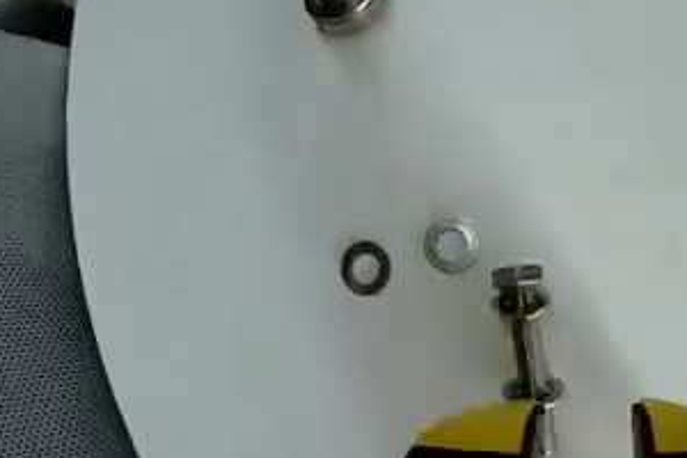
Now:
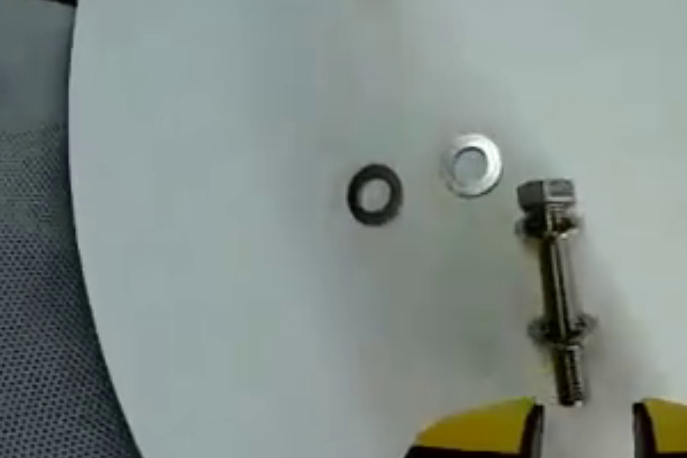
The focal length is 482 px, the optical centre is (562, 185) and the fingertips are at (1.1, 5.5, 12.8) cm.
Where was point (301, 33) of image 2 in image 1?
[291, 105]
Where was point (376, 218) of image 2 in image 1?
[367, 289]
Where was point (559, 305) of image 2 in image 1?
[530, 371]
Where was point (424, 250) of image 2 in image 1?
[410, 319]
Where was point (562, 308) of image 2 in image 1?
[532, 373]
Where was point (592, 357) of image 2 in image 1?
[563, 415]
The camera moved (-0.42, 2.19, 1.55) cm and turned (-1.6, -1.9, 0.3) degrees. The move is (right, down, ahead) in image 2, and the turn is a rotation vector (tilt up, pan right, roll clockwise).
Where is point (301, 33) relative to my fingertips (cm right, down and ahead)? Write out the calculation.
In image 1: (291, 105)
Lens distortion: too large to triangulate
Depth by eye ~ 16.5 cm
Right of the camera ~ -10.4 cm
Down from the camera ~ -6.1 cm
From the fingertips = (right, down, depth) - fingertips = (-10.4, -6.1, 16.5) - (1.1, 5.5, 12.8) = (-11.5, -11.6, 3.7) cm
Between the fingers? no
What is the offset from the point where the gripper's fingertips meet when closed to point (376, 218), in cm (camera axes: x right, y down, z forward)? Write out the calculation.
In image 1: (367, 289)
Lens distortion: too large to triangulate
Depth by eye ~ 14.7 cm
Right of the camera ~ -6.0 cm
Down from the camera ~ 1.1 cm
From the fingertips = (right, down, depth) - fingertips = (-6.0, 1.1, 14.7) - (1.1, 5.5, 12.8) = (-7.1, -4.4, 1.9) cm
Between the fingers? no
